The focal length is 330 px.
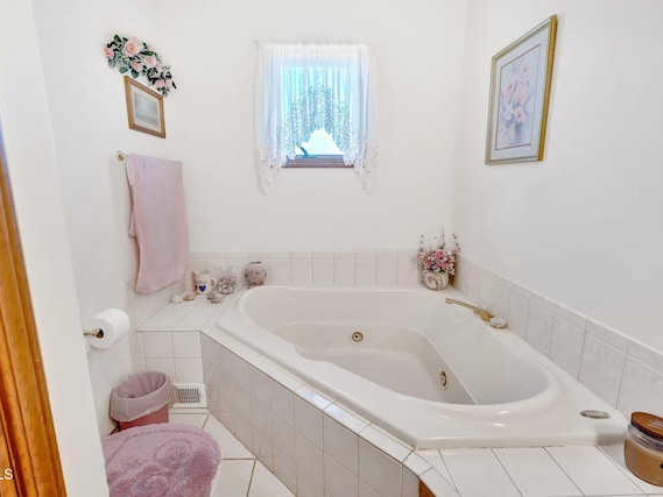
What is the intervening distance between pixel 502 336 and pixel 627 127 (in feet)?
3.19

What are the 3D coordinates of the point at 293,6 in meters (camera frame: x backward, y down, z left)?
(-2.08, -1.51, 0.24)

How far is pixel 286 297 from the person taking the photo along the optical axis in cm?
231

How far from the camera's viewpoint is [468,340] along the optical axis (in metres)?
1.80

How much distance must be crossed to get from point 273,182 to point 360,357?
1.32 metres

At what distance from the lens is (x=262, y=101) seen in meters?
2.16

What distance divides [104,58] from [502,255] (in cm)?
215

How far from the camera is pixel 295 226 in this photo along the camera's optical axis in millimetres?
2364

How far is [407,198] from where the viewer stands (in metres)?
2.34

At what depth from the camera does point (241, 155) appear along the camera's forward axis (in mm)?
2261

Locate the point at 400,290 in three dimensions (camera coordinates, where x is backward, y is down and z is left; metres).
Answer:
(-2.28, 0.28, -0.46)

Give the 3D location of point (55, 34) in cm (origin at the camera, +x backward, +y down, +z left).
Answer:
(-122, -80, 103)

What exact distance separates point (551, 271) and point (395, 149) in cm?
126

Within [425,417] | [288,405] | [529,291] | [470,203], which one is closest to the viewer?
[425,417]

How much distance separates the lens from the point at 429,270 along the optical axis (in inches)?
91.4

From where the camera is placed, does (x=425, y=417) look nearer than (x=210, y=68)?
Yes

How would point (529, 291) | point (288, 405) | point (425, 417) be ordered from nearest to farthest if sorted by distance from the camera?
point (425, 417)
point (288, 405)
point (529, 291)

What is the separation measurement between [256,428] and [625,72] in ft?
6.28

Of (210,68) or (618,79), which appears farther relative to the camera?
(210,68)

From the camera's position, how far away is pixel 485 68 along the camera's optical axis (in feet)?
6.30

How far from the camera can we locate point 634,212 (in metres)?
1.05

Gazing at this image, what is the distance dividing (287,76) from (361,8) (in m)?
0.62
